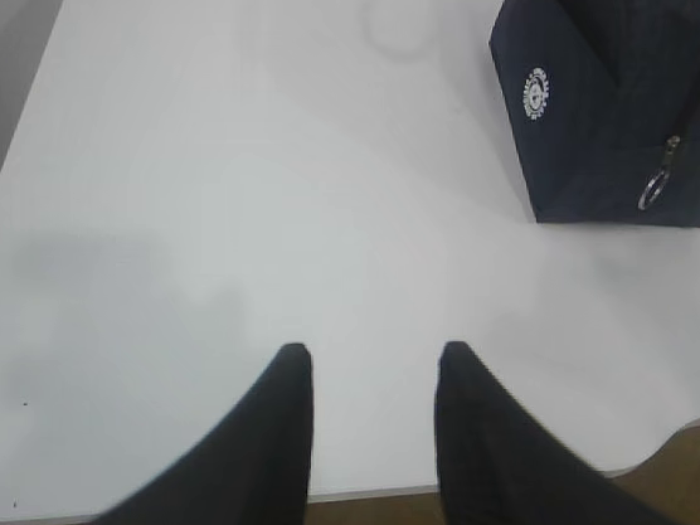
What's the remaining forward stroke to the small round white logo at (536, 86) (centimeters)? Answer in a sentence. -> The forward distance from the fingertips along the approach axis to the small round white logo at (536, 86) is 32.1 centimeters.
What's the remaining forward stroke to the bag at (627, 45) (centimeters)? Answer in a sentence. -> The forward distance from the fingertips along the approach axis to the bag at (627, 45) is 22.0 centimeters.
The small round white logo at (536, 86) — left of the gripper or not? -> No
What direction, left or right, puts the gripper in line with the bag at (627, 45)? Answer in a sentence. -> Measured against the claw, the bag at (627, 45) lies right.
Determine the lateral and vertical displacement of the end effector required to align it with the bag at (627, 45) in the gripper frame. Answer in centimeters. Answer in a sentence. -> The in-plane displacement from the gripper axis to the bag at (627, 45) amounts to 12.6 centimeters right and 4.7 centimeters up.
